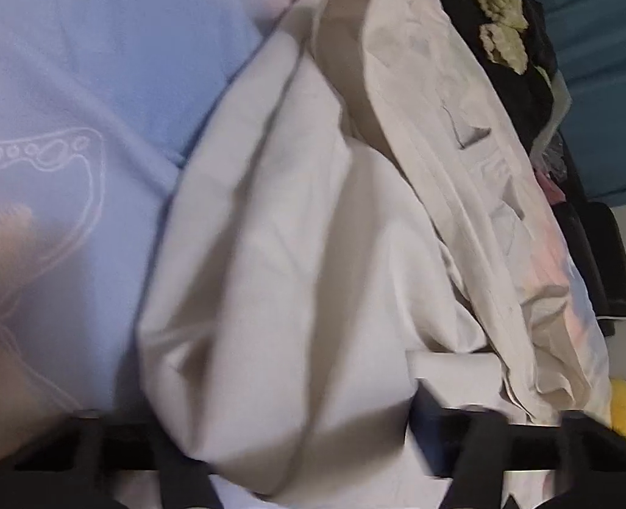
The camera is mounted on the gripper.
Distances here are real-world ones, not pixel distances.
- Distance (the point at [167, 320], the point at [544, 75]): 1404 mm.
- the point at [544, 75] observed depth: 1177 mm.
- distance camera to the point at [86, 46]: 128 mm.
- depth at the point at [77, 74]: 124 mm.
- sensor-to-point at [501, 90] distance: 1047 mm.
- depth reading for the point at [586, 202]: 1780 mm.
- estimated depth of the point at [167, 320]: 121 mm.
